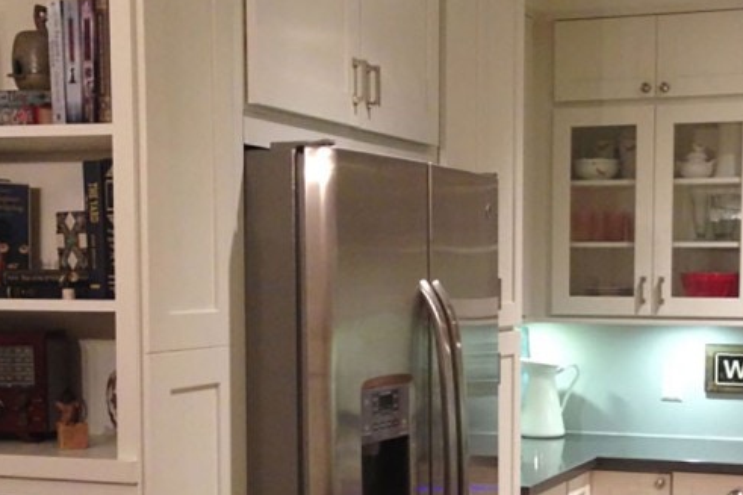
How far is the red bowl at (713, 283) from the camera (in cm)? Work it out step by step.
Edges: (680, 284), (739, 285)
Actual size ≈ 21.3 cm
Size in the image = √((739 − 680)² + (285 − 284)²) = 59 px
Focal length ≈ 1310 px
Distance from the camera = focal length × actual size / size in the image = 1310 × 21.3 / 59 = 472.9 cm
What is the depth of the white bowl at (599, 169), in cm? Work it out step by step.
Edges: (571, 168), (621, 168)
Actual size ≈ 18.5 cm
Size in the image = 621 − 571 = 50 px
Distance from the camera = focal length × actual size / size in the image = 1310 × 18.5 / 50 = 484.7 cm
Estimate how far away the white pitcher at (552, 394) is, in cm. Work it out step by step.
Edges: (548, 363), (548, 439)
Actual size ≈ 28.5 cm
Size in the image = 439 − 363 = 76 px
Distance from the camera = focal length × actual size / size in the image = 1310 × 28.5 / 76 = 491.2 cm
